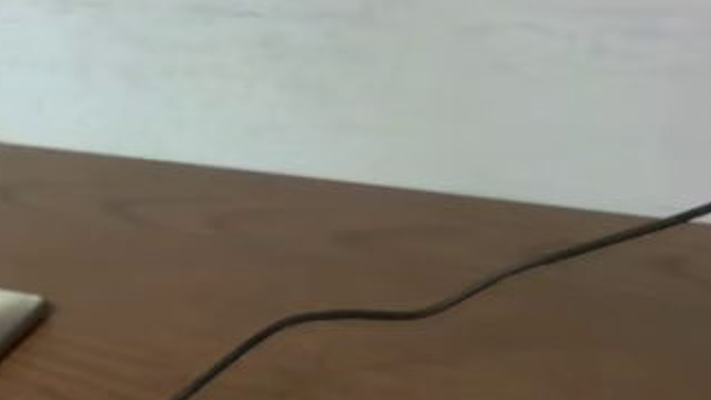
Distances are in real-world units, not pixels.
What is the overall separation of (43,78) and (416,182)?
360mm

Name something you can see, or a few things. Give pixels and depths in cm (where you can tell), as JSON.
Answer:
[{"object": "cable", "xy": [261, 337]}, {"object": "pale wall", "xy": [308, 9], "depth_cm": 58.6}]

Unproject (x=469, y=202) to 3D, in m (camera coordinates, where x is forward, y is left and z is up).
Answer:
(0.604, -0.091, -0.003)

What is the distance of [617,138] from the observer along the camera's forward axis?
584mm

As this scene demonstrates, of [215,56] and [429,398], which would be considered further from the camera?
[215,56]

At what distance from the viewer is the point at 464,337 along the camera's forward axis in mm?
427

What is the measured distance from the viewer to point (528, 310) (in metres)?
0.457

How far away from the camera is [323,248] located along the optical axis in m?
0.518

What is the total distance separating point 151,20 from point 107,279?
25.5 cm

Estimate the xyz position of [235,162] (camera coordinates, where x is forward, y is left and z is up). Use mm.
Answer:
(654, 111, 34)

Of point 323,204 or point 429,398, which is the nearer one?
point 429,398

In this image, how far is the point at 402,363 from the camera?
398 mm

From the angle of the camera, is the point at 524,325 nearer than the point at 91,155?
Yes

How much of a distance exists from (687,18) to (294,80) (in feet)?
0.959

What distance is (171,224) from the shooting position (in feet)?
1.787

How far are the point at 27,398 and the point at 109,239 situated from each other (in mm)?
182

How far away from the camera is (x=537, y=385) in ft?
1.277

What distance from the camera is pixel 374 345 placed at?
16.23 inches
